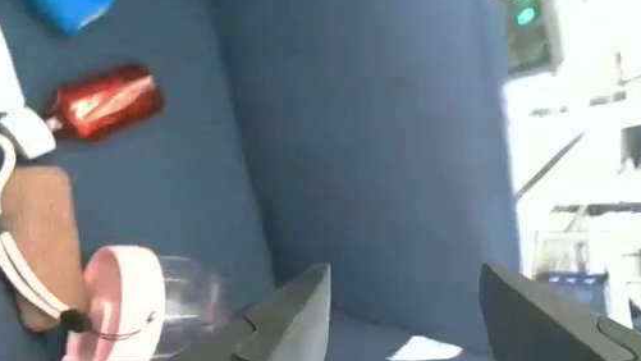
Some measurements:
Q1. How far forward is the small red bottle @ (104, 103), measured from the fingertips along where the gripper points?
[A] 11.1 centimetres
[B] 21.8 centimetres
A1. [B]

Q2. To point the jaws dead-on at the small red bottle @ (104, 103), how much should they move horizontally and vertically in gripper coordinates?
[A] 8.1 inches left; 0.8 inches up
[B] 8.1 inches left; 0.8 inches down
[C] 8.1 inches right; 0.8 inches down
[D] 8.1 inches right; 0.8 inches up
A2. [A]

